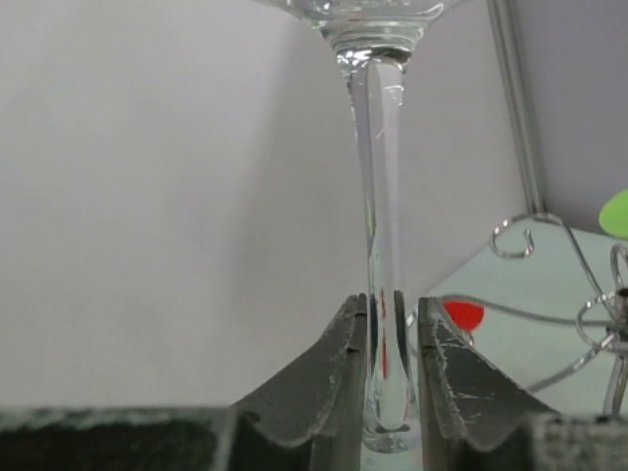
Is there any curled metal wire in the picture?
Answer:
Yes, on the right side.
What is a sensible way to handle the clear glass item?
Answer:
Grip it gently and keep it steady.
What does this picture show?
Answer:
A dark two-fingered gripper holds the clear stem of what looks like a glass, beside a curly metal wire stand with red and green pieces near it, against a pale background.
Depth-wise, the point at (615, 224) or the stem at (377, 183): which comes first?
Answer:
stem at (377, 183)
how far is the stem at (377, 183) from the point at (615, 224) in real life
Measure in centimeters. Leave out the unit.
Answer:
31.3
